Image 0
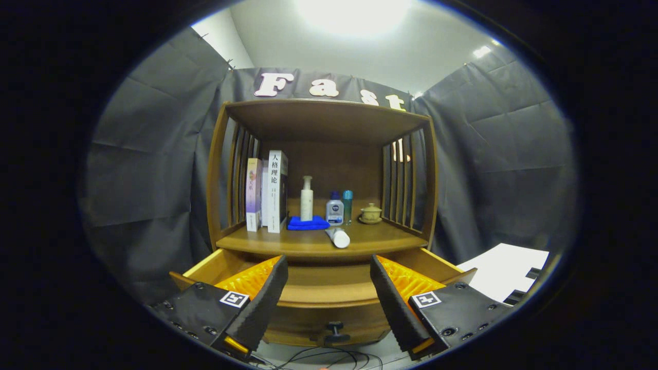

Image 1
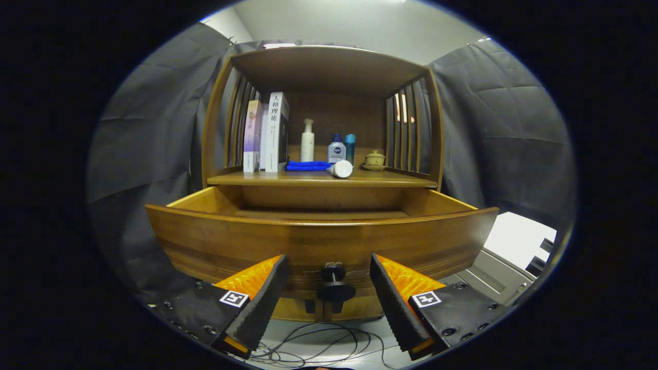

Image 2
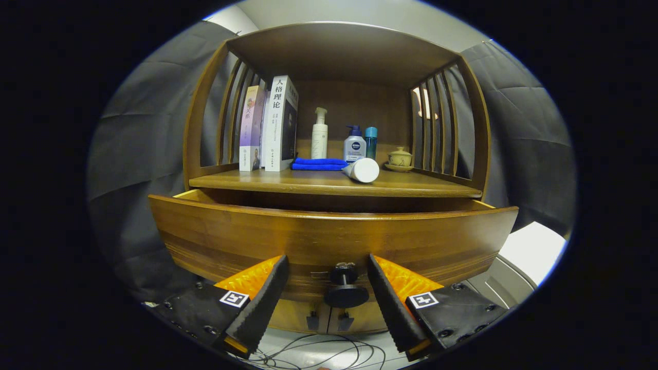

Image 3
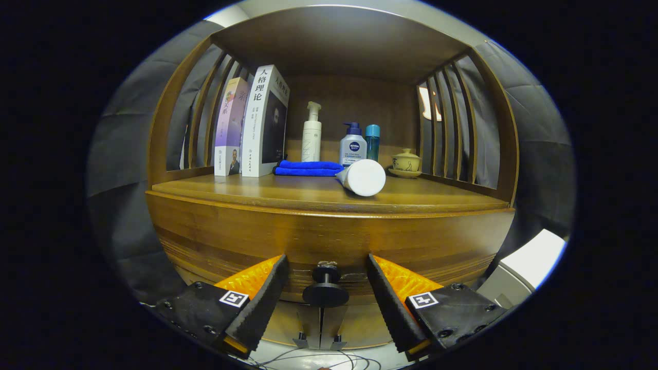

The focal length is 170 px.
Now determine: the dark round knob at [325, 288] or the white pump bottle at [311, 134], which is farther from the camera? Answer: The white pump bottle.
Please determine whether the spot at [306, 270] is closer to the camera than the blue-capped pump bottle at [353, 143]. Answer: Yes.
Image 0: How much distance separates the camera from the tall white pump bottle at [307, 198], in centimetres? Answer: It's about 58.4 centimeters away.
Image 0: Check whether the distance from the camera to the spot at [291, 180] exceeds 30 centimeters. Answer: Yes.
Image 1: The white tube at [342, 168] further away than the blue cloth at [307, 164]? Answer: No.
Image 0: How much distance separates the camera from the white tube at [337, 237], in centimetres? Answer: Roughly 36.5 centimeters.
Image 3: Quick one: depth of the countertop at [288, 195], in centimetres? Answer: I'd say 15.4 centimeters.
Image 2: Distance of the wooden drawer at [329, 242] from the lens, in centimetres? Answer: I'd say 13.7 centimeters.
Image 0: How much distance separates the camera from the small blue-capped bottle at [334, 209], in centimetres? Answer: 58.2 centimeters or so.
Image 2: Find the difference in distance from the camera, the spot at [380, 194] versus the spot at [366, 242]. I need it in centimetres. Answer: The spot at [380, 194] is 8.5 centimeters farther back.
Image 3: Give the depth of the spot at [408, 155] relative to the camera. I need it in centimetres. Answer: 38.0 centimeters, roughly.
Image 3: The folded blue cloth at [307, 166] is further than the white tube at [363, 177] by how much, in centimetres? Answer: Roughly 16.6 centimeters farther from the camera.
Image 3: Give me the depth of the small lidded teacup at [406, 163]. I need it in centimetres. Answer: About 38.0 centimeters.
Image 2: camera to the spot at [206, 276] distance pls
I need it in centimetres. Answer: Approximately 15.0 centimeters.
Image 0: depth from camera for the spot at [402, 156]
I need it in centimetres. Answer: 57.3 centimeters from the camera.
